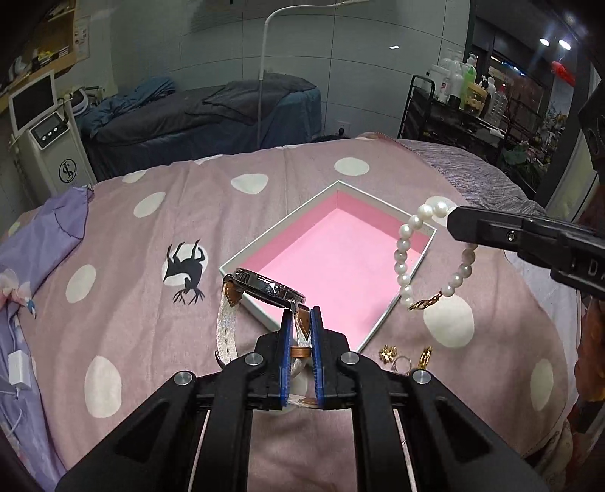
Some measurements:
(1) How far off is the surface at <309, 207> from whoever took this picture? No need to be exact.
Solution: 29cm
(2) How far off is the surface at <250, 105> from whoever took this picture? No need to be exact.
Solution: 70cm
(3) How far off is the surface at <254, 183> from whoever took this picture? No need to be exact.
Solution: 39cm
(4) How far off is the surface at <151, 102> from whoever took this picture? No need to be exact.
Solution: 112cm
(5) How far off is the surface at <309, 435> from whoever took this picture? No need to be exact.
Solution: 15cm
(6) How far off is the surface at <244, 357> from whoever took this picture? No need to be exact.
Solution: 8cm
